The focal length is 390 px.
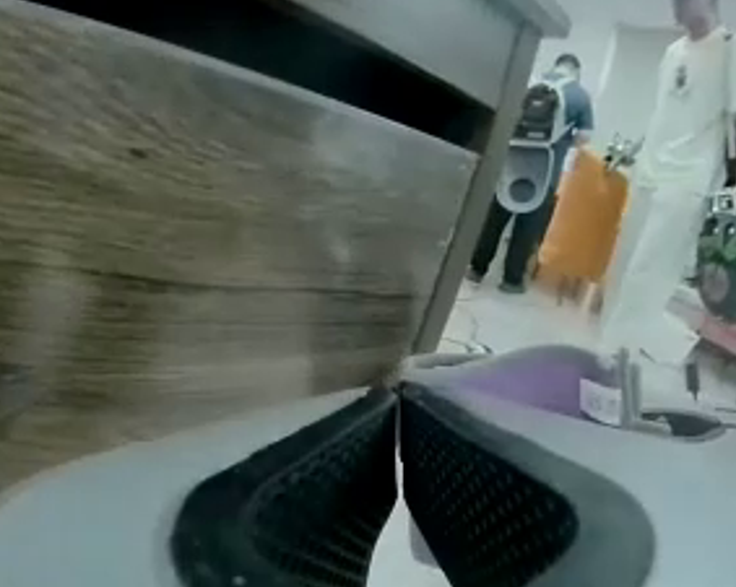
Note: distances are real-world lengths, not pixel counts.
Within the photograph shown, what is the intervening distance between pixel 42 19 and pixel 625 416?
9.72 inches

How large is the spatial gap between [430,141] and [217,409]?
5.51 inches

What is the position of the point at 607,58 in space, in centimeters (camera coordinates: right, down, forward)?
(217.8, -201.8, 275.1)

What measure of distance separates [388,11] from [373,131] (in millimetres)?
44

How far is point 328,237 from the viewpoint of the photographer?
150 mm

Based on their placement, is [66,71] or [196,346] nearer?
[66,71]

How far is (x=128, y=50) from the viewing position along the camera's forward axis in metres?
0.082

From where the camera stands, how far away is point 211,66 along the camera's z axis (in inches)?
3.78

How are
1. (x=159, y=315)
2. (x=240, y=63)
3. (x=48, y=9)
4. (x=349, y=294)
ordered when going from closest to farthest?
(x=48, y=9)
(x=240, y=63)
(x=159, y=315)
(x=349, y=294)

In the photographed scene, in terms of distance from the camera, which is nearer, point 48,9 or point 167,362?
point 48,9

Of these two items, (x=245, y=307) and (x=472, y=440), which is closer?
(x=472, y=440)

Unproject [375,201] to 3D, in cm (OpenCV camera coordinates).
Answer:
(0.3, -3.7, 15.4)

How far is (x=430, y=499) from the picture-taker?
97 mm

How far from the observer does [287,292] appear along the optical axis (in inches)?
5.95

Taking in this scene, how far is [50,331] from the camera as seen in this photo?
107mm

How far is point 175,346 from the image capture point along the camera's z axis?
0.134 metres

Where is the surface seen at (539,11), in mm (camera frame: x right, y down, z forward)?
(82, -130, 145)

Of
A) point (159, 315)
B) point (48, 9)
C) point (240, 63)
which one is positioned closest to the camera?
point (48, 9)

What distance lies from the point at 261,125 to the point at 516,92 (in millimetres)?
128

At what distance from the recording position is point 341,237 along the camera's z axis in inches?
6.03

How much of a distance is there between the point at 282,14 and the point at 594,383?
0.190m

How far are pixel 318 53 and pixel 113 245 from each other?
9.1 cm

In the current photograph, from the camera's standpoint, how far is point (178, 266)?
0.397 feet
